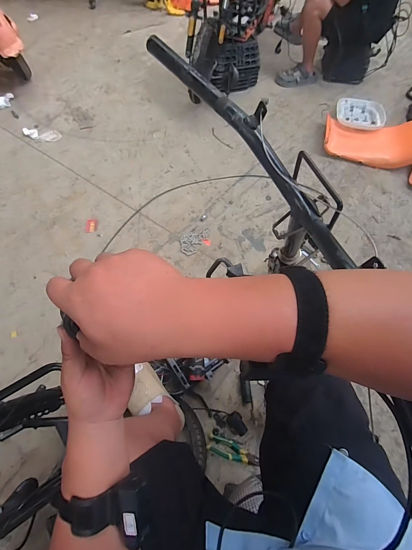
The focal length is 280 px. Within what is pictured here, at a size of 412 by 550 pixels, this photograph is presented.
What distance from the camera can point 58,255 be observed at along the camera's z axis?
3.936 ft

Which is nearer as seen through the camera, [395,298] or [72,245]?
[395,298]

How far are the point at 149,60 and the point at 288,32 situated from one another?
99.1 centimetres

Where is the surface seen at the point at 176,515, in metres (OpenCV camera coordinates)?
(-0.040, 0.324, 0.376)

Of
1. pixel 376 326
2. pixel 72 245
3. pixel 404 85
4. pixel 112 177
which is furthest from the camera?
pixel 404 85

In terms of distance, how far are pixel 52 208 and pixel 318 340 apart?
4.644 ft

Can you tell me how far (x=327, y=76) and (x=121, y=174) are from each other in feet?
5.168

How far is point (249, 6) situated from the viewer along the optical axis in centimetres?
153.5

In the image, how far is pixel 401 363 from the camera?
0.184m

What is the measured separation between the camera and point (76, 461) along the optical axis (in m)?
0.318

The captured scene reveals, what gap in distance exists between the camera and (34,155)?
1.455 metres

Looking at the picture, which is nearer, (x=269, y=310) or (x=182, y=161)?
(x=269, y=310)

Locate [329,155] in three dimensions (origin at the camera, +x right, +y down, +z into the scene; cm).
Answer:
(67.4, -65.1, 151.8)

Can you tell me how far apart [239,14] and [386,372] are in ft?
6.371

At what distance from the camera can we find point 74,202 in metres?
1.330

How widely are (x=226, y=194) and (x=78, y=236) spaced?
2.399 feet

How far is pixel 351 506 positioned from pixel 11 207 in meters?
1.601

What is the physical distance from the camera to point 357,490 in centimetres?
43.0

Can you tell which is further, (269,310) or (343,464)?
(343,464)

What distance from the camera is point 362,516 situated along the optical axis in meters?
0.412

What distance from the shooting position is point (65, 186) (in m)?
1.363

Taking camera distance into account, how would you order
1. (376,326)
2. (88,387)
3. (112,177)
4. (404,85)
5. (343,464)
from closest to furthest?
1. (376,326)
2. (88,387)
3. (343,464)
4. (112,177)
5. (404,85)

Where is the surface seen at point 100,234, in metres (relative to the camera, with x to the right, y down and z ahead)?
(-0.476, -0.183, 1.264)
